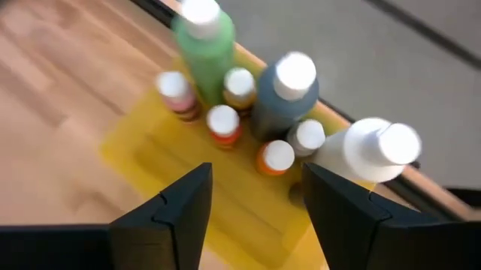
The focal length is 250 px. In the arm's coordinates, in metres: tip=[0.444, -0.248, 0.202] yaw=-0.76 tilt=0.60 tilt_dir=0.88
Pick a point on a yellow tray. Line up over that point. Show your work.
Yellow tray: at (261, 235)
Spot straight below the gripper: (254, 184)
Error right in the image ≈ 0.008 m
Error up in the image ≈ -0.062 m
Image right, in the arm's axes = (cos(yaw), sin(yaw)) = (cos(-0.76), sin(-0.76)) = (0.725, -0.689)
Image up, in the arm's axes = (-sin(yaw), cos(yaw)) = (0.689, 0.725)
Move = error right × image right + error up × image up = 0.008 × (0.725, -0.689) + (-0.062) × (0.689, 0.725) = (-0.037, -0.050) m
Target = tip + move = (0.444, -0.248) + (-0.037, -0.050) = (0.407, -0.298) m
Length of the move = √((-0.037)² + (-0.050)²) = 0.062 m
Lined up already (within 0.02 m)? 0.062 ≥ 0.02, so no
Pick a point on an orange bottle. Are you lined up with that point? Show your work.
Orange bottle: at (222, 116)
Spot straight below the gripper: (254, 184)
Error right in the image ≈ -0.030 m
Error up in the image ≈ 0.058 m
Image right, in the arm's axes = (cos(yaw), sin(yaw)) = (cos(-0.76), sin(-0.76)) = (0.725, -0.689)
Image up, in the arm's axes = (-sin(yaw), cos(yaw)) = (0.689, 0.725)
Move = error right × image right + error up × image up = -0.030 × (0.725, -0.689) + 0.058 × (0.689, 0.725) = (0.018, 0.063) m
Target = tip + move = (0.444, -0.248) + (0.018, 0.063) = (0.462, -0.185) m
Length of the move = √(0.018² + 0.063²) = 0.066 m
Lined up (within 0.02 m)? 0.066 ≥ 0.02, so no
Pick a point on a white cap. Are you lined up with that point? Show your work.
White cap: at (296, 73)
Spot straight below the gripper: (254, 184)
Error right in the image ≈ 0.027 m
Error up in the image ≈ 0.069 m
Image right, in the arm's axes = (cos(yaw), sin(yaw)) = (cos(-0.76), sin(-0.76)) = (0.725, -0.689)
Image up, in the arm's axes = (-sin(yaw), cos(yaw)) = (0.689, 0.725)
Move = error right × image right + error up × image up = 0.027 × (0.725, -0.689) + 0.069 × (0.689, 0.725) = (0.067, 0.031) m
Target = tip + move = (0.444, -0.248) + (0.067, 0.031) = (0.511, -0.217) m
Length of the move = √(0.067² + 0.031²) = 0.074 m
Lined up (within 0.02 m)? 0.074 ≥ 0.02, so no
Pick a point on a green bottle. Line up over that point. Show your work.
Green bottle: at (204, 30)
Spot straight below the gripper: (254, 184)
Error right in the image ≈ -0.039 m
Error up in the image ≈ 0.109 m
Image right, in the arm's axes = (cos(yaw), sin(yaw)) = (cos(-0.76), sin(-0.76)) = (0.725, -0.689)
Image up, in the arm's axes = (-sin(yaw), cos(yaw)) = (0.689, 0.725)
Move = error right × image right + error up × image up = -0.039 × (0.725, -0.689) + 0.109 × (0.689, 0.725) = (0.047, 0.106) m
Target = tip + move = (0.444, -0.248) + (0.047, 0.106) = (0.491, -0.142) m
Length of the move = √(0.047² + 0.106²) = 0.116 m
Lined up already (within 0.02 m)? 0.116 ≥ 0.02, so no
